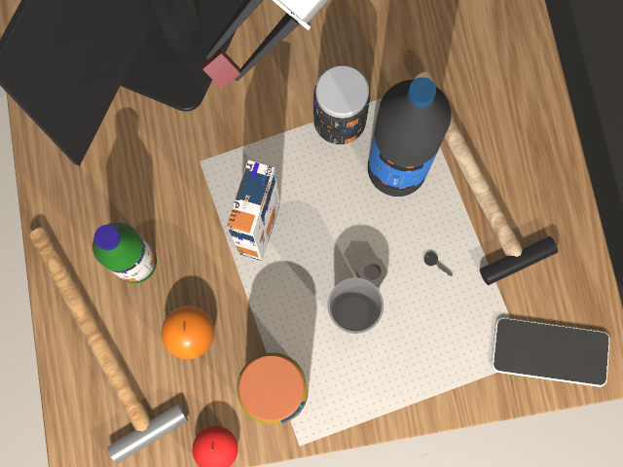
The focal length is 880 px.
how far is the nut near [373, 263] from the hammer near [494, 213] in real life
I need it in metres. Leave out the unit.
0.19

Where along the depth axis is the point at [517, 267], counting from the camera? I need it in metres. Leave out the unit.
1.23

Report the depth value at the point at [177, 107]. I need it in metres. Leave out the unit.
1.30

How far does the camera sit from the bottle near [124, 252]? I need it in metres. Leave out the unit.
1.12

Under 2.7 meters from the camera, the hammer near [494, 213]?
Yes.

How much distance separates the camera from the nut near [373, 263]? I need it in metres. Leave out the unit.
1.24

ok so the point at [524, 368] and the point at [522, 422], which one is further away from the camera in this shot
point at [522, 422]

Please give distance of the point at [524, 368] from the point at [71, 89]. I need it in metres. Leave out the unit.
0.70

